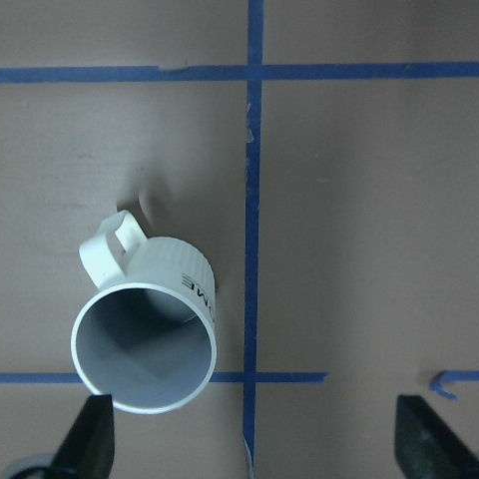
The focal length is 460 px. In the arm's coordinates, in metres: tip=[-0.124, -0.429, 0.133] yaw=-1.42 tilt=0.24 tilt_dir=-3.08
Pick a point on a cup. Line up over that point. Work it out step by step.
Cup: at (138, 358)
Spot straight below the gripper: (238, 235)
Error right in the image ≈ -0.068 m
Error up in the image ≈ -0.070 m
Image right, in the arm's axes = (cos(yaw), sin(yaw)) = (cos(-1.42), sin(-1.42)) = (0.150, -0.989)
Image up, in the arm's axes = (-sin(yaw), cos(yaw)) = (0.989, 0.150)
Move = error right · image right + error up · image up = -0.068 · (0.150, -0.989) + (-0.070) · (0.989, 0.150) = (-0.079, 0.057) m
New position = tip + move = (-0.124, -0.429) + (-0.079, 0.057) = (-0.203, -0.372) m
Distance to move = √((-0.079)² + 0.057²) = 0.097 m
Lined up before moving (within 0.02 m)? 0.097 ≥ 0.02, so no
